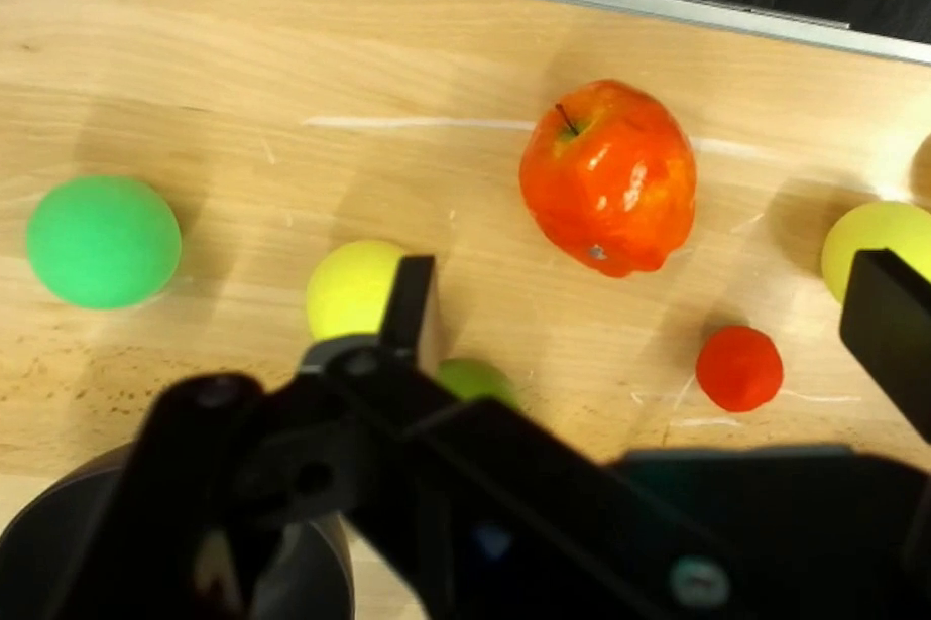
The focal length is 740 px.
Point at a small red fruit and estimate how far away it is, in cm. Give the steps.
Position in the image: (740, 368)
Opposite edges: (717, 331), (760, 406)
Span in pixels = √((760 - 717)² + (406 - 331)²) = 86 px
True span ≈ 4.4 cm
Distance from the camera = focal length · true span / span in pixels = 740 · 4.4 / 86 = 37.9 cm
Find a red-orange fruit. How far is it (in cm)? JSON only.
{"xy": [609, 177], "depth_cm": 29.7}
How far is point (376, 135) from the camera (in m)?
0.358
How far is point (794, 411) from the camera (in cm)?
43.2
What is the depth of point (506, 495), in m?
0.079
